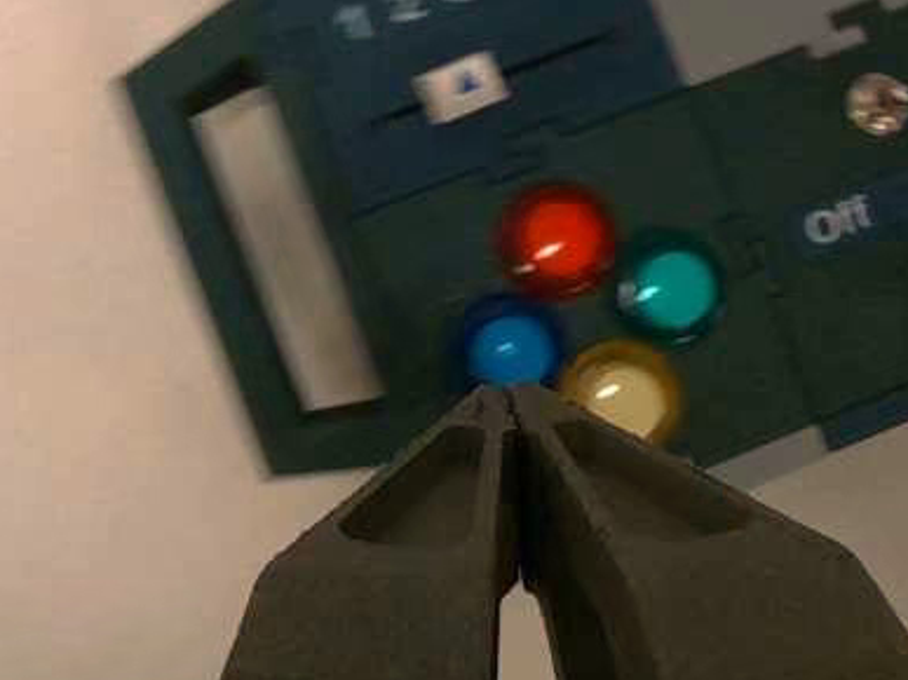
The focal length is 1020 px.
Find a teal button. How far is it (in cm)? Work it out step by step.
Position in the image: (665, 289)
Endpoints: (618, 293), (721, 293)
Apparent size = 721 − 618 = 103 px
Physical size ≈ 2.8 cm
Distance from the camera = focal length × physical size / apparent size = 1020 × 2.8 / 103 = 27.7 cm
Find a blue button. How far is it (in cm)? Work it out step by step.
Position in the image: (510, 348)
Endpoints: (468, 344), (557, 344)
Apparent size = 557 − 468 = 89 px
Physical size ≈ 2.4 cm
Distance from the camera = focal length × physical size / apparent size = 1020 × 2.4 / 89 = 27.5 cm
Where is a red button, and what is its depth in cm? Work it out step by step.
Position in the image: (554, 235)
Endpoints: (500, 242), (613, 242)
Apparent size = 613 − 500 = 113 px
Physical size ≈ 3.0 cm
Distance from the camera = focal length × physical size / apparent size = 1020 × 3.0 / 113 = 27.1 cm
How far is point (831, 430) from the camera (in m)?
0.281
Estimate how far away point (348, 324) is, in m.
0.359
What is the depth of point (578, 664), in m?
0.109
